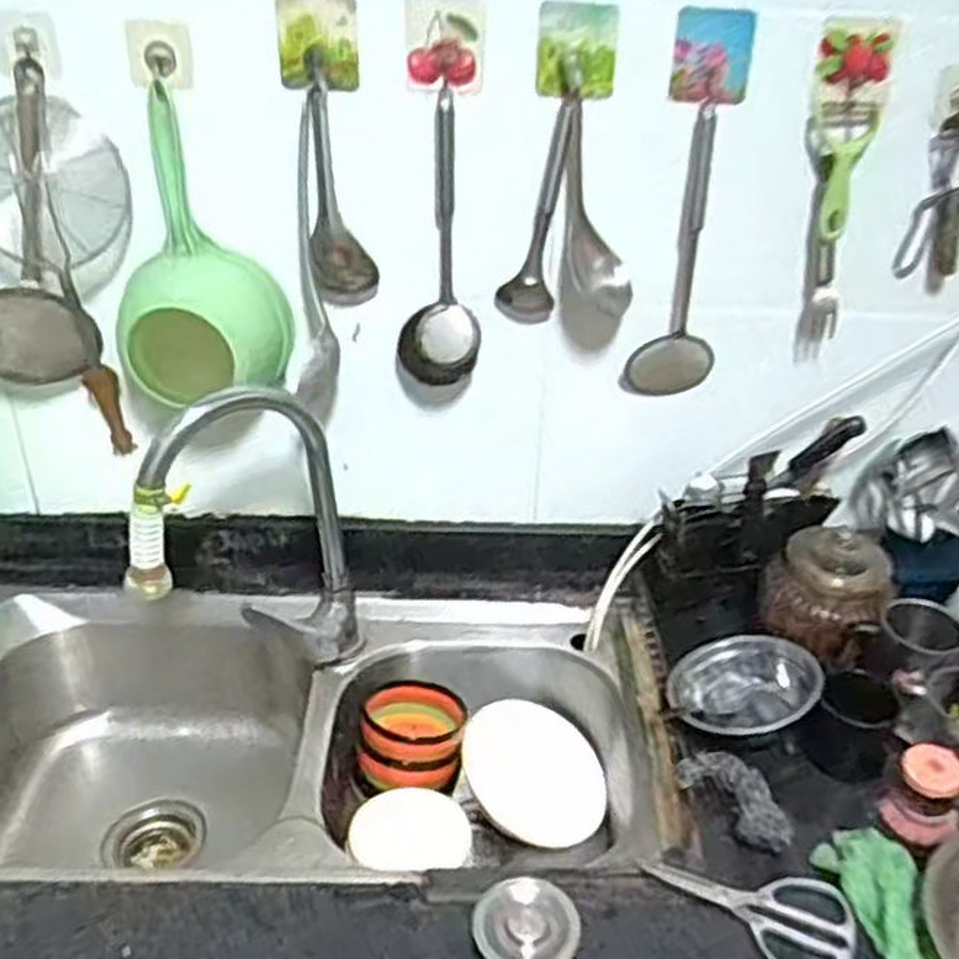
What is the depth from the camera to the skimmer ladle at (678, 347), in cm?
101.0
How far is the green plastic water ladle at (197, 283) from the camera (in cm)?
96.4
